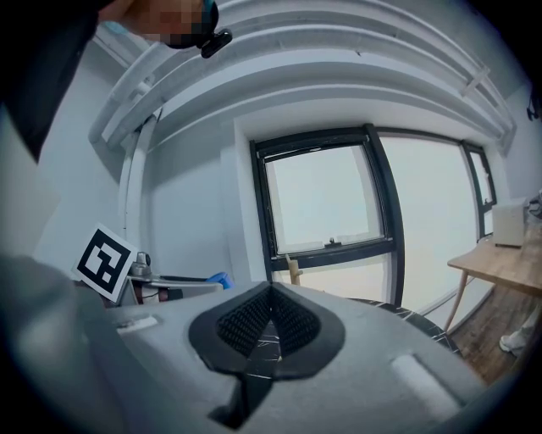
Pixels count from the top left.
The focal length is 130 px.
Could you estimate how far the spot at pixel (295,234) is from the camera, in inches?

35.1 inches.

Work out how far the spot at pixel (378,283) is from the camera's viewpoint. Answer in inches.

28.6 inches.

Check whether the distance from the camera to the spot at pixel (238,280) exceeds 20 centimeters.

Yep.

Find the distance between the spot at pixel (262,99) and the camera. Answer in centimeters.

59.9 centimeters.

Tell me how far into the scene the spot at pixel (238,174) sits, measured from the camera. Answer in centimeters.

59.9 centimeters.

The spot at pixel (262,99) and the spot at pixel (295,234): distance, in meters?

0.899 meters.

